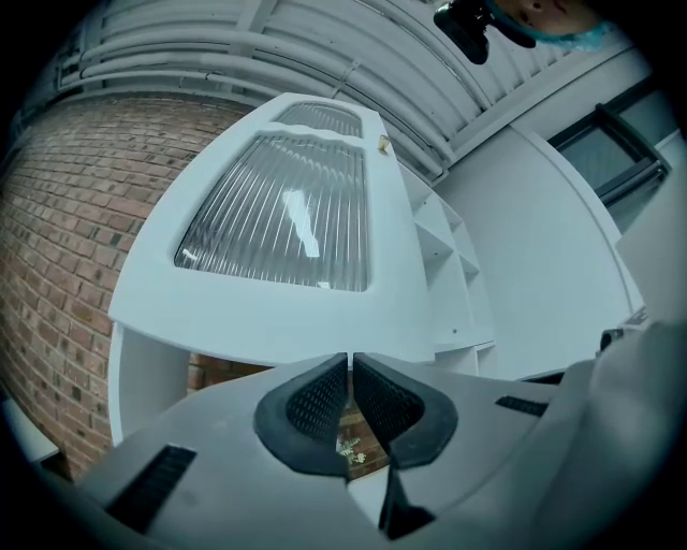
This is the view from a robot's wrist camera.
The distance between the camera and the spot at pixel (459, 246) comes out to 74.8cm.
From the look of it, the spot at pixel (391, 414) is 6.5cm from the camera.
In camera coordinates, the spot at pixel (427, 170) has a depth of 110.4cm.
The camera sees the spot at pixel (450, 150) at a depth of 90.9cm.
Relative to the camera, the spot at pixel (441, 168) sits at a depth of 106.6cm.
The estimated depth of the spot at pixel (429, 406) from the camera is 4.5cm.
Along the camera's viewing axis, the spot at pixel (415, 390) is 5.6cm out.
